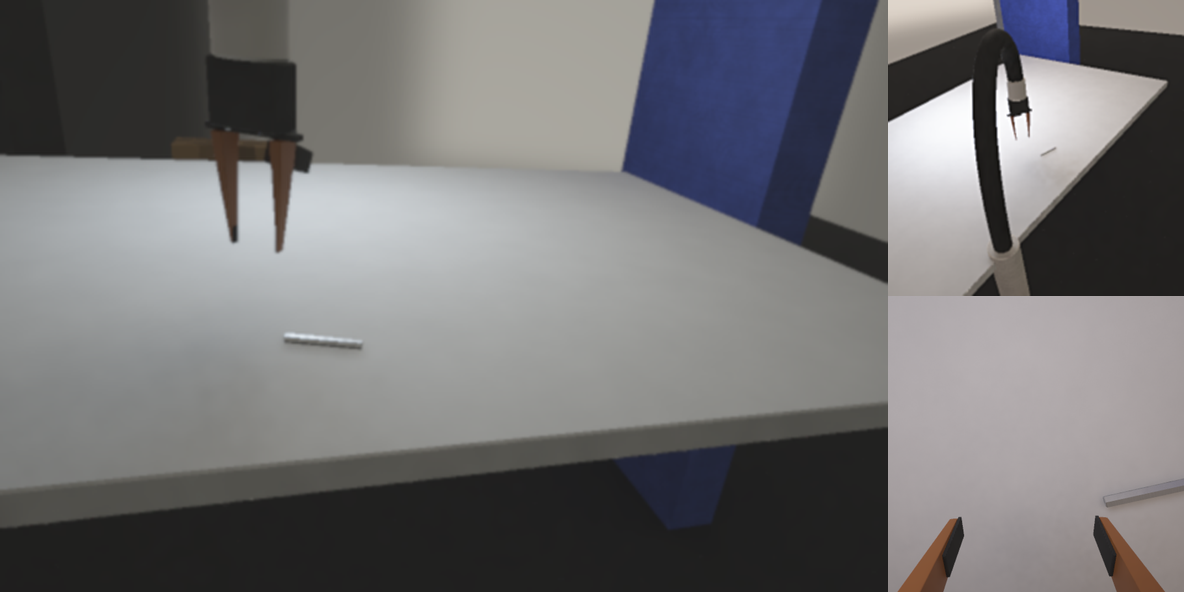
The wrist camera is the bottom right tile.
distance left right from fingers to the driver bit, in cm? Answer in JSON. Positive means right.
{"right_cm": 8.9}
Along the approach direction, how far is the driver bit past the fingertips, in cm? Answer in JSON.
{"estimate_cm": 6.5}
